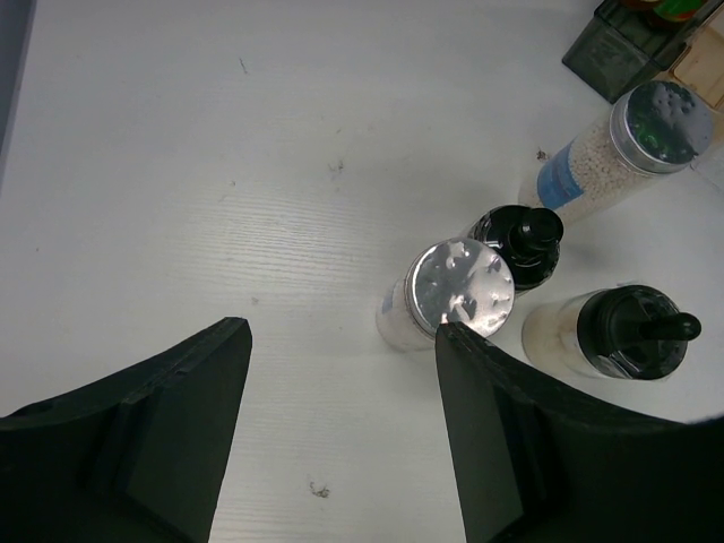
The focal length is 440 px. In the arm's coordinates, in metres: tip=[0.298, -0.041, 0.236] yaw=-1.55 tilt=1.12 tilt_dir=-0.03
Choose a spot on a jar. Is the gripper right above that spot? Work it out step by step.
Jar: pixel (657, 129)
Spot straight below the gripper: (324, 360)
Offset right in the picture ≈ 0.192 m
Offset up in the picture ≈ 0.130 m
Picture right, in the arm's axes = (cos(yaw), sin(yaw)) = (cos(-1.55), sin(-1.55)) = (0.021, -1.000)
Picture up, in the arm's axes = (-sin(yaw), cos(yaw)) = (1.000, 0.021)
Move = offset right × picture right + offset up × picture up = 0.192 × (0.021, -1.000) + 0.130 × (1.000, 0.021) = (0.134, -0.189) m
New position = tip + move = (0.298, -0.041) + (0.134, -0.189) = (0.432, -0.230) m
Length of the move = √(0.134² + (-0.189)²) = 0.232 m
Lined up (within 0.02 m)? 0.232 ≥ 0.02, so no
